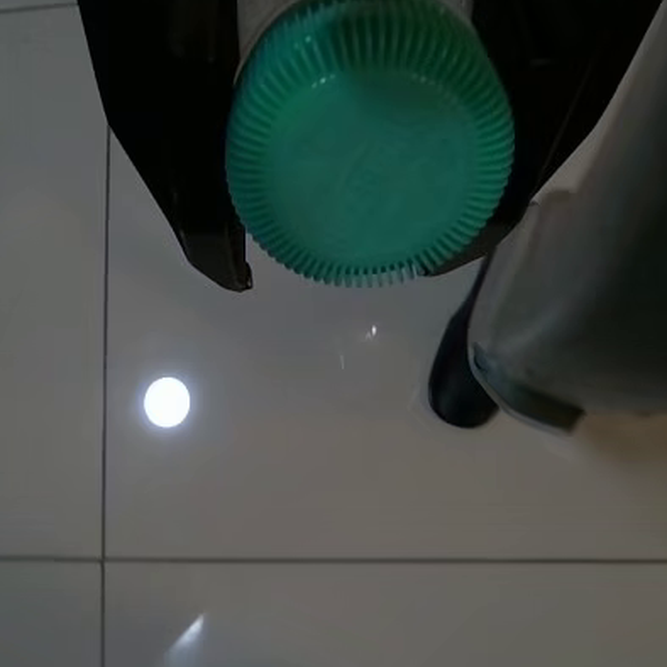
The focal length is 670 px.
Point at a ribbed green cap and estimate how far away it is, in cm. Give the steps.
Position in the image: (369, 131)
Edges: (227, 132), (513, 132)
Size in the image = 513 - 227 = 286 px
Actual size: about 3.0 cm
Depth = focal length * actual size / size in the image = 670 * 3.0 / 286 = 7.0 cm
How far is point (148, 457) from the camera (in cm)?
57.5
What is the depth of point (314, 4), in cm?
6.4
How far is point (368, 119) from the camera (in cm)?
6.7
